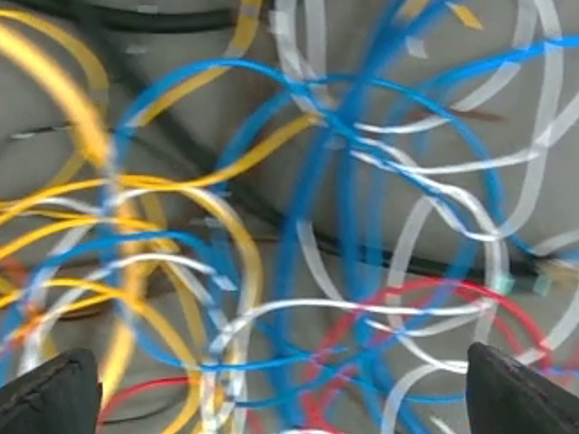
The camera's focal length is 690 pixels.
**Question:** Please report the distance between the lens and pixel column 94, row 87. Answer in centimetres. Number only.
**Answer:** 22.4

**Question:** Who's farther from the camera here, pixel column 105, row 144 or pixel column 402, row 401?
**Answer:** pixel column 402, row 401

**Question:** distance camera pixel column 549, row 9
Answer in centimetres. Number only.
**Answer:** 27.6

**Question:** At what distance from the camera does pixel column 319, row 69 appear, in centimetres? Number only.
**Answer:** 24.8

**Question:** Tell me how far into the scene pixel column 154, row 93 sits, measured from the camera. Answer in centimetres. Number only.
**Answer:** 22.7

